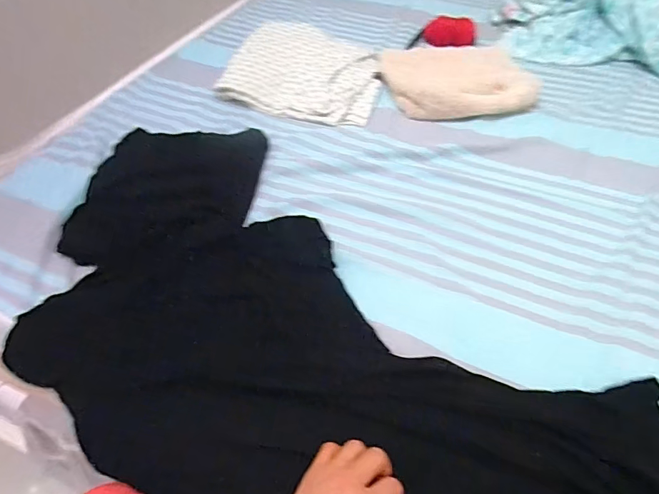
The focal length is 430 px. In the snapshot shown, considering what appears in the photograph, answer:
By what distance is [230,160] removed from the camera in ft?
2.479

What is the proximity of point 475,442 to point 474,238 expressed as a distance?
311mm

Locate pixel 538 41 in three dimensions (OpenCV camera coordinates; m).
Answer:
(0.507, -0.497, 1.035)

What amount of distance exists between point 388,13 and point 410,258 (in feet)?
2.805

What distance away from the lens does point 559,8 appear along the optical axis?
3.461 feet

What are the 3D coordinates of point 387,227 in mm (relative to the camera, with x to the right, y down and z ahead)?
(89, -30, 660)

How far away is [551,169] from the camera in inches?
30.59

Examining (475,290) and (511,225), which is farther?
(511,225)

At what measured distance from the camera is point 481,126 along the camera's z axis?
86.9 centimetres

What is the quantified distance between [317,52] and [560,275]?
683 mm

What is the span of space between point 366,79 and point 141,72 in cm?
53.4

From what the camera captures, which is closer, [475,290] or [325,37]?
[475,290]

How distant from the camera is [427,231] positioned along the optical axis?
2.177 feet

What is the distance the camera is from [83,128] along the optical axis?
2.742 ft

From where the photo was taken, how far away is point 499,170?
753 mm

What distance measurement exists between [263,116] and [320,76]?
0.148m

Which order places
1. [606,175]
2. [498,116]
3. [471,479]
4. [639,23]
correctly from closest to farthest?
[471,479], [606,175], [498,116], [639,23]

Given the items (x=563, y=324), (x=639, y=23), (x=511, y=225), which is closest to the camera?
(x=563, y=324)

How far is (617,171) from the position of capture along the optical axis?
2.492 ft

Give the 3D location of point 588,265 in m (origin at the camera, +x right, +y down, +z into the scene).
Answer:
(0.371, 0.027, 0.611)

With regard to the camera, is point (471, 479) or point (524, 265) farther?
point (524, 265)

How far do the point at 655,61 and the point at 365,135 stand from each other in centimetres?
69.3

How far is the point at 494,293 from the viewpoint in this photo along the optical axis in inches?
23.93
